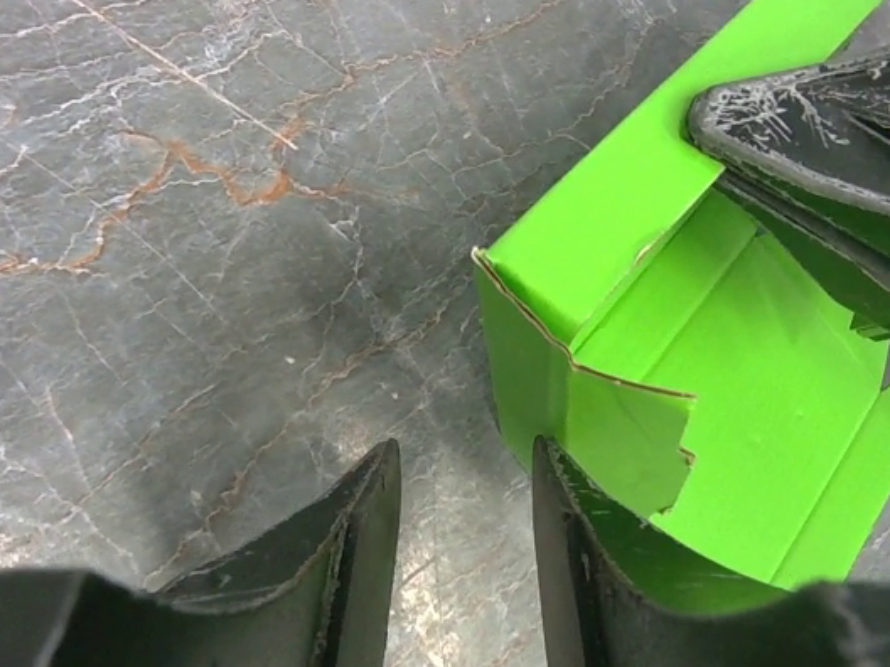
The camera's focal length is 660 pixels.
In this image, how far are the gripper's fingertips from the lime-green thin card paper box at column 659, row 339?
The lime-green thin card paper box at column 659, row 339 is 9.7 cm away.
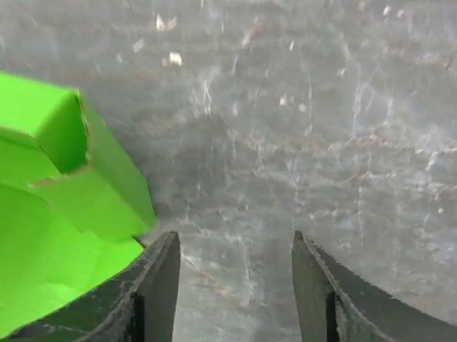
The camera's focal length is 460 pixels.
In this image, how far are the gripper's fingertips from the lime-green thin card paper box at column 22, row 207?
The lime-green thin card paper box at column 22, row 207 is 13.4 cm away.
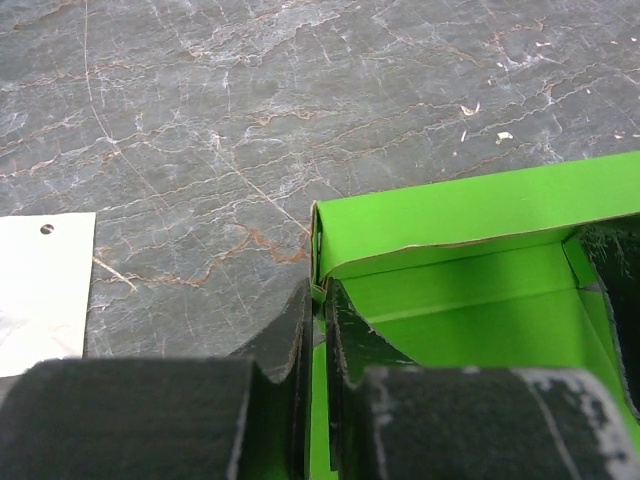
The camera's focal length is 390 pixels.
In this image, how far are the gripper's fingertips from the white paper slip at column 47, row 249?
The white paper slip at column 47, row 249 is 14.4 cm away.
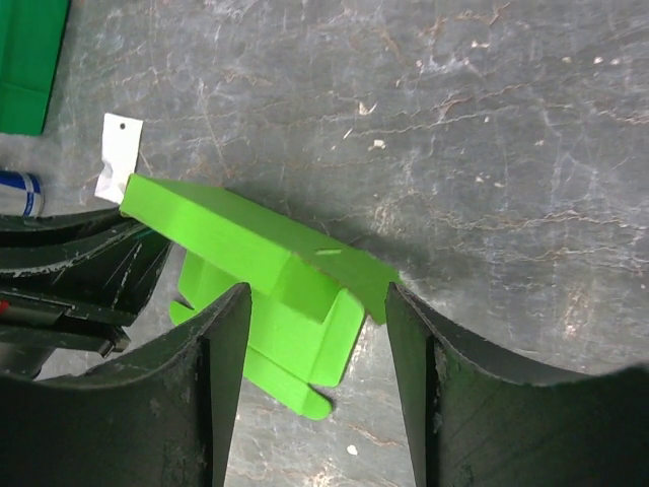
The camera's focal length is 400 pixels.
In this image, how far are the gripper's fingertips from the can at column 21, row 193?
The can at column 21, row 193 is 41.4 cm away.
